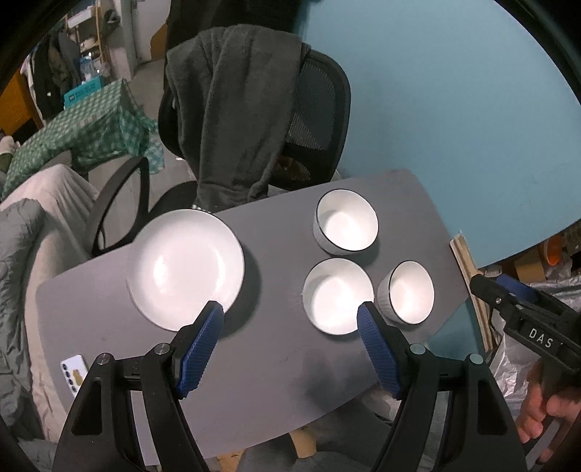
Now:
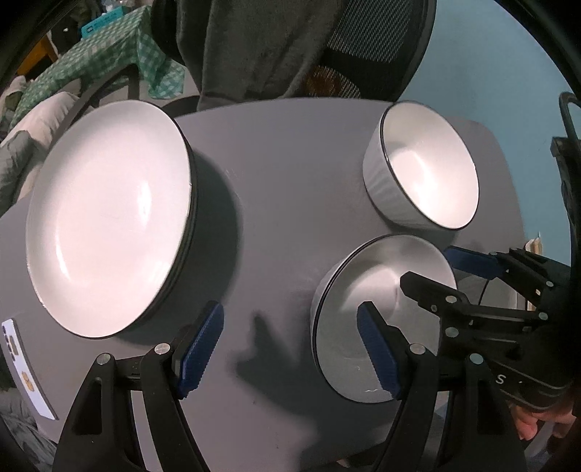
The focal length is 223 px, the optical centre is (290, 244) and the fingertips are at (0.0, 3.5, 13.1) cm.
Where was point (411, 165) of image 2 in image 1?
[341, 220]
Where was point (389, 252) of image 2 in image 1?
[329, 268]
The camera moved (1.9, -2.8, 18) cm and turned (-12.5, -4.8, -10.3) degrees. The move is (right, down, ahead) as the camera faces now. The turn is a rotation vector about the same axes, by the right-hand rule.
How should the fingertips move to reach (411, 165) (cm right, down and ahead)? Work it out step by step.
Same point in image 1: (341, 220)
Lens distortion: too large to triangulate
Depth by eye ≈ 18.1 cm
Right of the camera ≈ 11.7 cm
Down from the camera ≈ -7.6 cm
Offset = (right, down, depth) - fingertips = (11.7, -7.6, 18.1) - (0.0, 3.5, 13.1) = (11.7, -11.1, 5.0) cm
Between the fingers? no
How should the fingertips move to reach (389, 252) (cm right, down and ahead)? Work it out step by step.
Same point in image 1: (329, 268)
Lens distortion: too large to triangulate
Depth by eye ≈ 14.4 cm
Right of the camera ≈ 6.9 cm
Down from the camera ≈ 0.5 cm
Offset = (right, down, depth) - fingertips = (6.9, 0.5, 14.4) - (0.0, 3.5, 13.1) = (6.9, -3.0, 1.3) cm
Between the fingers? no
